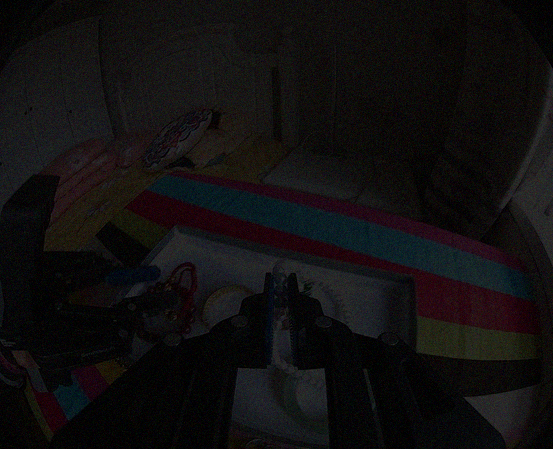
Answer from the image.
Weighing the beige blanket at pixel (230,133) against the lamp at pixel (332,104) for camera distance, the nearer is the lamp.
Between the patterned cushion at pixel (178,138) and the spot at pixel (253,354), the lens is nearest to the spot at pixel (253,354).
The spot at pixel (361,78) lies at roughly 65.7 centimeters from the camera.
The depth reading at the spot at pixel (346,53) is 60.5 centimeters.
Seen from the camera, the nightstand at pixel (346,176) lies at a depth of 67.7 centimeters.
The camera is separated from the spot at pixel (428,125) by 64.5 centimeters.
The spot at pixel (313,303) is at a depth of 9.1 centimeters.
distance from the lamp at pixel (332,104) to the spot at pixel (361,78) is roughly 18.5 centimeters
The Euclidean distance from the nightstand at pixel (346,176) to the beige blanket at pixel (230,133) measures 52.5 centimeters.
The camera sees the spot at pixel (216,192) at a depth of 36.6 centimeters.
